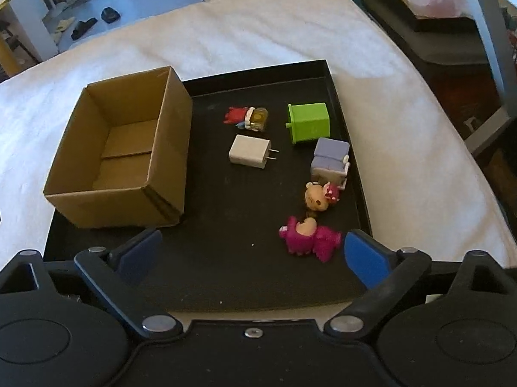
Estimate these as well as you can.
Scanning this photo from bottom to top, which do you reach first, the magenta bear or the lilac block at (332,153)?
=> the magenta bear
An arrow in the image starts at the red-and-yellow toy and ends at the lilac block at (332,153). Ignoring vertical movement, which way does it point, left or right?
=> right
